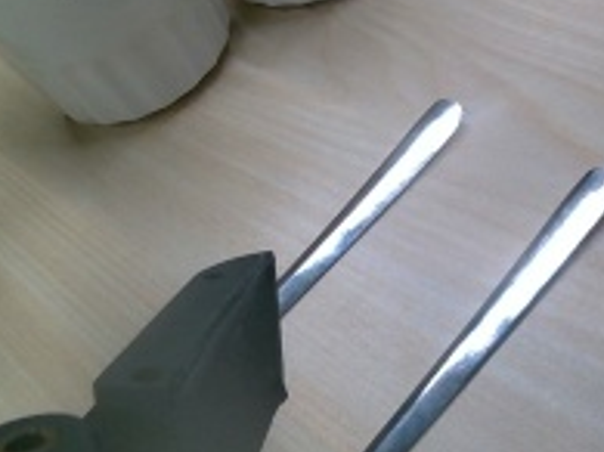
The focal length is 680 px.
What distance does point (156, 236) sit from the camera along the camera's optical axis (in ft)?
0.616

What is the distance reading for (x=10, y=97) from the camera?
243mm

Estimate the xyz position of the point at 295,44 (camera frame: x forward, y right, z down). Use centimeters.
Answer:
(21.0, -0.1, -5.5)

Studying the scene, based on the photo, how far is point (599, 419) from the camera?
0.399 feet

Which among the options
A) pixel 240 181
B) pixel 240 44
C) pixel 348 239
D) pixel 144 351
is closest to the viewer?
pixel 144 351

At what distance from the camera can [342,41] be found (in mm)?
204

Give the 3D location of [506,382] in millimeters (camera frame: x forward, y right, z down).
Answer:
(132, 42, 32)

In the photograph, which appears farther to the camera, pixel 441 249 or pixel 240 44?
pixel 240 44

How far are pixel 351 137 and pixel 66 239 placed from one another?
0.271 ft

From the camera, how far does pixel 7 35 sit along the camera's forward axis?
187 millimetres

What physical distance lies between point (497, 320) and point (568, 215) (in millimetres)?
30

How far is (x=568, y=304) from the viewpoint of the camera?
13.6cm

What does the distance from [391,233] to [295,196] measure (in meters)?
0.030

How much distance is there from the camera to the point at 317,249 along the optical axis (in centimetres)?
16.7

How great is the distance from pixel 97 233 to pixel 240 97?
55mm

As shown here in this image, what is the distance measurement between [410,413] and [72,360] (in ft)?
0.282

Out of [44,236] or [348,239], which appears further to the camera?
[44,236]

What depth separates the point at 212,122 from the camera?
204 mm

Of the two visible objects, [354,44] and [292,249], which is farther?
[354,44]

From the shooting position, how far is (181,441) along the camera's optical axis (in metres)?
0.069

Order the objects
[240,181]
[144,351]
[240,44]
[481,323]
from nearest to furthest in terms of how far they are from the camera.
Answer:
[144,351], [481,323], [240,181], [240,44]

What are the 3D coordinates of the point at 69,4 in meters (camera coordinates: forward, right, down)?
(0.178, -0.054, -0.053)

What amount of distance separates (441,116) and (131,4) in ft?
0.273
